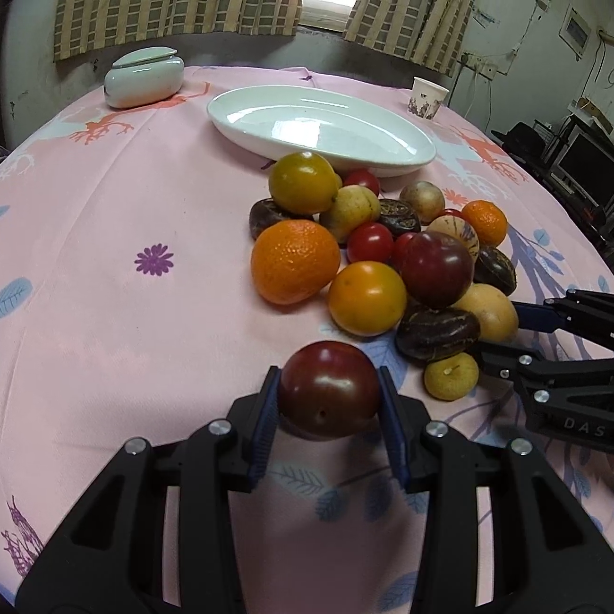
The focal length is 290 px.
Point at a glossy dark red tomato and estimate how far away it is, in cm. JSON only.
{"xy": [329, 389], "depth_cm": 9.6}
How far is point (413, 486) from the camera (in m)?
0.06
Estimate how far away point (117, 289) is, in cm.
13.0
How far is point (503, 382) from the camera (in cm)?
15.1
